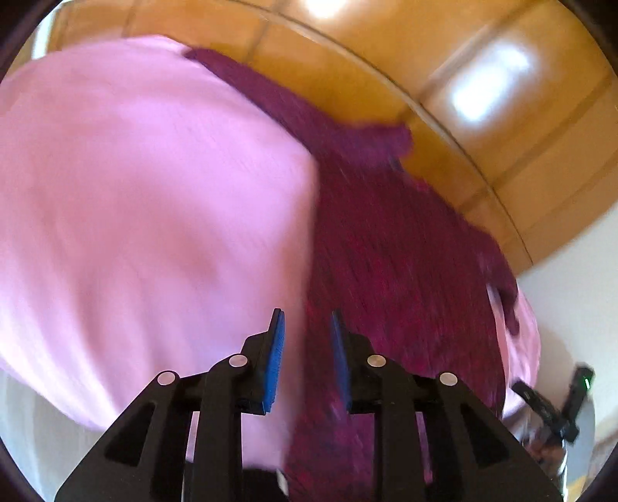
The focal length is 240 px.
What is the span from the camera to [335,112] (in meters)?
0.508

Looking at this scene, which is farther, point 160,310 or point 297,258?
point 297,258

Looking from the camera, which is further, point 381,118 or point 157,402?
point 381,118

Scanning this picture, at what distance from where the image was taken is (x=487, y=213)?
2.217 feet

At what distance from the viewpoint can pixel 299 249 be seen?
0.193 meters

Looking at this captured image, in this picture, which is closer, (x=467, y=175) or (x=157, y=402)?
(x=157, y=402)

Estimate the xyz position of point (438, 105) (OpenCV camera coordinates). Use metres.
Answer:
(0.320, -0.377, 0.441)

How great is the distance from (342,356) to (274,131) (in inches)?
10.59

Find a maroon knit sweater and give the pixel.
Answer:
(386, 251)

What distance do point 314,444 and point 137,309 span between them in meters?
0.132

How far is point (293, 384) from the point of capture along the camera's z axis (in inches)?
5.28

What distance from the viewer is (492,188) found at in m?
0.592

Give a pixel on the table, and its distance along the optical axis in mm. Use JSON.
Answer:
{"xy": [340, 73], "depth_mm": 427}

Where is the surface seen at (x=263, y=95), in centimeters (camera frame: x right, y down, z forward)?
(-7.4, -25.5, 30.9)

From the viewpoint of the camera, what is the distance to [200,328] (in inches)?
4.68

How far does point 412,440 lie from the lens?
0.138ft

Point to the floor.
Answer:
(572, 294)

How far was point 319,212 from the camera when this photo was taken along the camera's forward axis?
9.13 inches

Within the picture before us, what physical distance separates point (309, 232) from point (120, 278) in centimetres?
15.5

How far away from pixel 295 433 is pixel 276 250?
0.427ft
